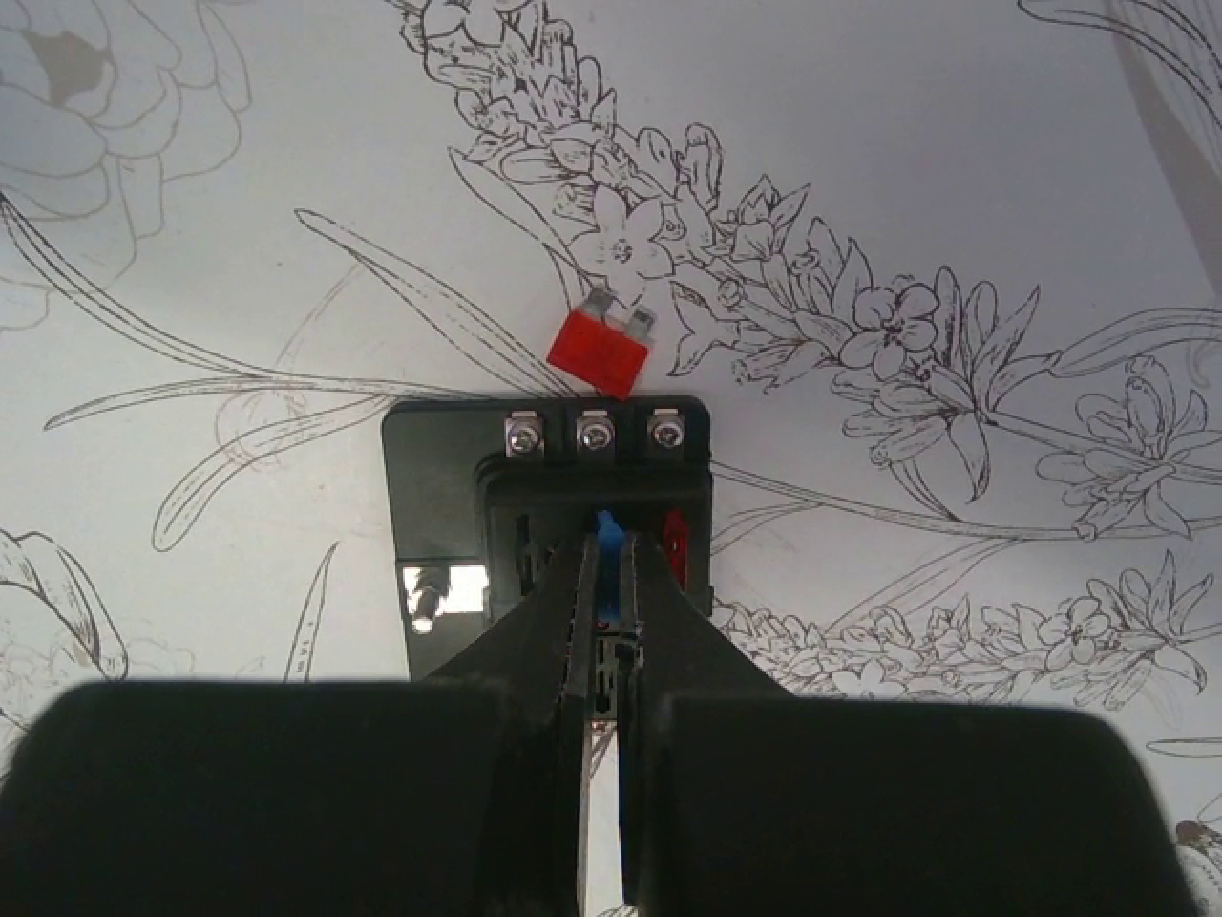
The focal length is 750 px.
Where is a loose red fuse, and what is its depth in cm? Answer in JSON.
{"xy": [600, 346], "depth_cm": 15.9}
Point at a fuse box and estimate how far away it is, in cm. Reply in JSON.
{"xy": [443, 501], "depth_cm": 16.6}
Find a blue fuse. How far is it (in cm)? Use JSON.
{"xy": [608, 528], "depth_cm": 14.6}
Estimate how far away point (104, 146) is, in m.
0.14
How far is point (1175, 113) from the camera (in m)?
0.15
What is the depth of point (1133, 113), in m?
0.15
